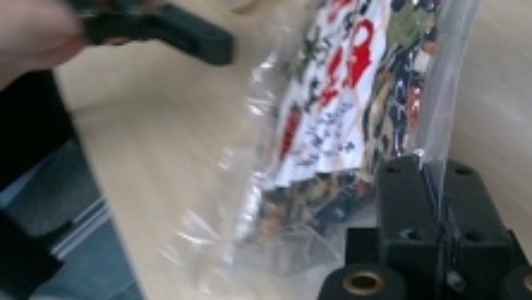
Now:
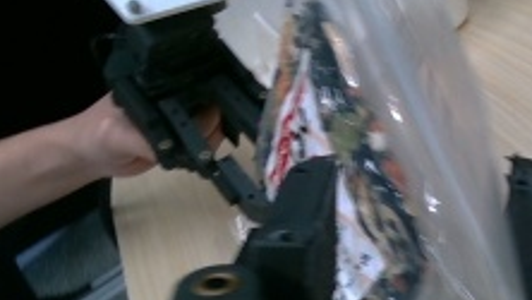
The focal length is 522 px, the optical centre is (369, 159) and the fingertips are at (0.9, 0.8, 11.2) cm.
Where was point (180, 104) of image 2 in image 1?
out of view
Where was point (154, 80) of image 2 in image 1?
out of view
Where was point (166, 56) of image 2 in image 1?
out of view
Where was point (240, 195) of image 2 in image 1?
[195, 37]
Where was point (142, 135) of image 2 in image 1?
[68, 5]
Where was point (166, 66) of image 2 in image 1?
out of view
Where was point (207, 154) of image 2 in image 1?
[139, 9]
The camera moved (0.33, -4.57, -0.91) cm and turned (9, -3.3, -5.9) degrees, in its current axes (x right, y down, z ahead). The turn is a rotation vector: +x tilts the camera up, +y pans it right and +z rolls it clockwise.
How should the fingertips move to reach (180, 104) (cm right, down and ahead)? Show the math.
Match in image 1: out of view, so can't triangulate
Depth ≈ 30.6 cm
Right of the camera = (x − centre x) × depth / focal length = (180 − 369) × 30.6 / 522 = -11.1 cm
Down from the camera = (y − centre y) × depth / focal length = (104 − 159) × 30.6 / 522 = -3.2 cm
Offset = (right, down, depth) − fingertips = (-11.1, -3.2, 30.6) − (0.9, 0.8, 11.2) = (-12.0, -4.0, 19.4) cm
Would closing now pinch that exact spot? no
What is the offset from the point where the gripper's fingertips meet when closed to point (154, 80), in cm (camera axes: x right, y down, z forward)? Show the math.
Match in image 1: out of view, so can't triangulate
Depth ≈ 29.8 cm
Right of the camera = (x − centre x) × depth / focal length = (154 − 369) × 29.8 / 522 = -12.3 cm
Down from the camera = (y − centre y) × depth / focal length = (80 − 159) × 29.8 / 522 = -4.5 cm
Offset = (right, down, depth) − fingertips = (-12.3, -4.5, 29.8) − (0.9, 0.8, 11.2) = (-13.2, -5.3, 18.6) cm
Would closing now pinch that exact spot? no
